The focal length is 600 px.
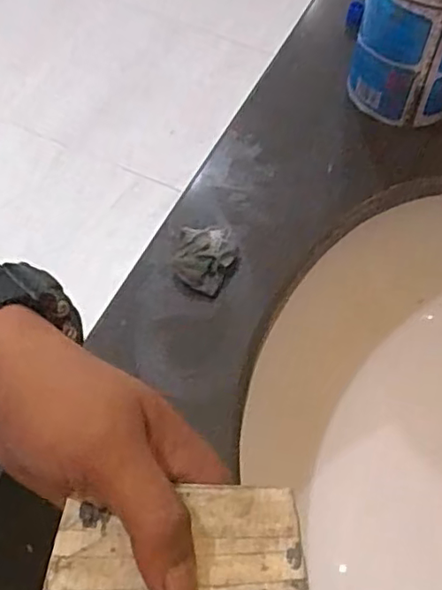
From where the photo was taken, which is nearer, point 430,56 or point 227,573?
point 227,573

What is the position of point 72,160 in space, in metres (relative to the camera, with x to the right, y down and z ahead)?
(-0.428, -0.387, 1.761)

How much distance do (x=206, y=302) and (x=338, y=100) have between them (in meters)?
0.261

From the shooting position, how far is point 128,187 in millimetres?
1695

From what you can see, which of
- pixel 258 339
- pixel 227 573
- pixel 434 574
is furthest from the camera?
pixel 434 574

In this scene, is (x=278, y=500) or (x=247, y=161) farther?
(x=247, y=161)

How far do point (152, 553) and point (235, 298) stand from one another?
0.299 metres

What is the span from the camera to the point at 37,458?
0.213 m

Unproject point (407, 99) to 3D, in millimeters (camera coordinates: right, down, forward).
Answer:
(175, -184, 569)

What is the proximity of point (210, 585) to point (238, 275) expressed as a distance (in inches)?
11.96

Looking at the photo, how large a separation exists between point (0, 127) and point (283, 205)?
174.1cm

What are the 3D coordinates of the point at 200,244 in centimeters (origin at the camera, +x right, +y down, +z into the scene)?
(-1.7, -4.2, 50.0)

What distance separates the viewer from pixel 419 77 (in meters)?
0.543

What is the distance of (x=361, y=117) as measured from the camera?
594mm

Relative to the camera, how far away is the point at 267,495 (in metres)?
0.226

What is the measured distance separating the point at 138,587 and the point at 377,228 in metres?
0.446

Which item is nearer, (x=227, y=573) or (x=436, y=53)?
(x=227, y=573)

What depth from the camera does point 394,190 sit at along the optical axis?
1.855 feet

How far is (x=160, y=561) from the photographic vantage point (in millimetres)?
198

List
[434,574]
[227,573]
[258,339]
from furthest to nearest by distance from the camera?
[434,574]
[258,339]
[227,573]

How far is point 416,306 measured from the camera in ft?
2.094

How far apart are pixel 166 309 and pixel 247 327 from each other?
66mm

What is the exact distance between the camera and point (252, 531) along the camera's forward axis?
0.220m
